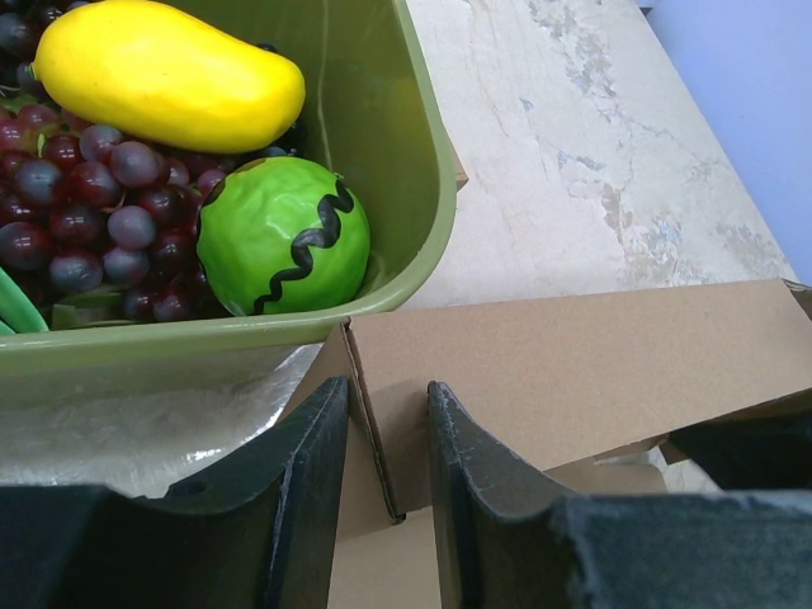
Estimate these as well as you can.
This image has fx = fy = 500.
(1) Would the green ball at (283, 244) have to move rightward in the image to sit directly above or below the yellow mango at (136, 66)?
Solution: no
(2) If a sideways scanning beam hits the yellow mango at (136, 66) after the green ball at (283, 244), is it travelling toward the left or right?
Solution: left
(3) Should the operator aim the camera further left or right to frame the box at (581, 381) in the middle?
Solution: right
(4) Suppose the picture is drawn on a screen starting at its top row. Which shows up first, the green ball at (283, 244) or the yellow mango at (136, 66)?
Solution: the yellow mango
